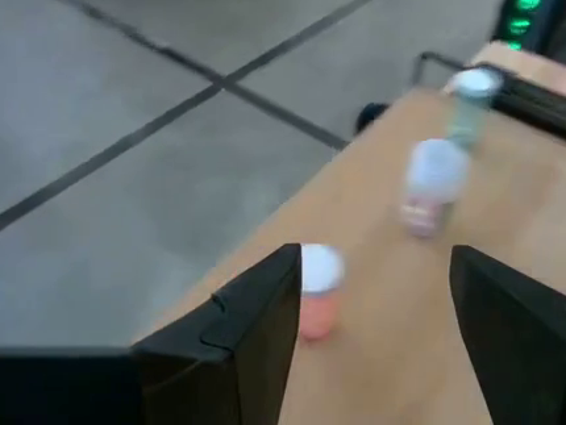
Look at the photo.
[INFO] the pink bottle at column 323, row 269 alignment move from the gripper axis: Left: 2.1 centimetres; down: 4.6 centimetres
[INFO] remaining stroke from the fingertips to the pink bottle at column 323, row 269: 7.8 centimetres
